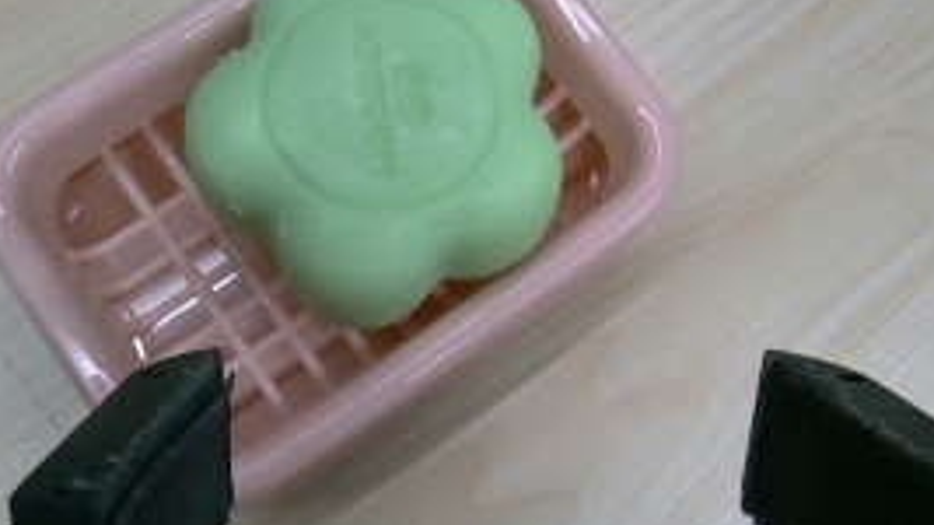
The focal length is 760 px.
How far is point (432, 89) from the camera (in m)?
0.124
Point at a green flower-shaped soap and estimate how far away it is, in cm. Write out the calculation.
Location: (376, 145)
Edges: (261, 0), (518, 257)
Size in the image = sqrt((518 - 261)^2 + (257 - 0)^2) = 363 px
Actual size: about 6.3 cm
Depth = focal length * actual size / size in the image = 760 * 6.3 / 363 = 13.2 cm
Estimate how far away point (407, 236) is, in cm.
12.2
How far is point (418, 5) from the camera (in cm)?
12.7
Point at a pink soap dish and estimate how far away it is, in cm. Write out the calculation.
Location: (141, 285)
Edges: (61, 363), (587, 3)
Size in the image = sqrt((587 - 61)^2 + (363 - 3)^2) = 637 px
Actual size: about 12.7 cm
Depth = focal length * actual size / size in the image = 760 * 12.7 / 637 = 15.2 cm
